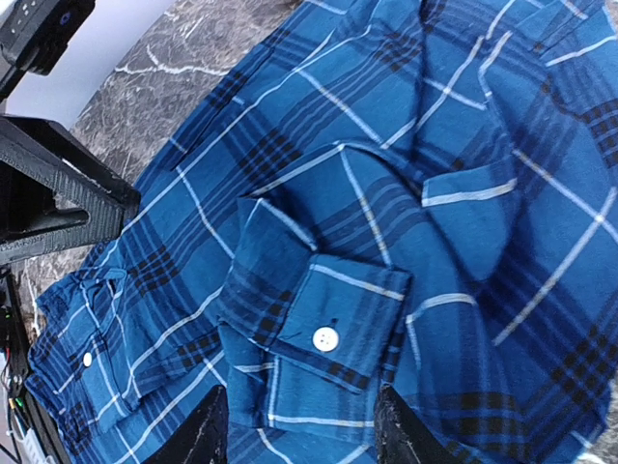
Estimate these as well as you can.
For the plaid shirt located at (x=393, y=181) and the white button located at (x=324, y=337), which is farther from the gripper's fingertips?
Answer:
the plaid shirt
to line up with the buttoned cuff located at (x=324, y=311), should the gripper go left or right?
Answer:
right
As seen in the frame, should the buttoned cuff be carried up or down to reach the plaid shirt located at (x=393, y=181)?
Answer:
up
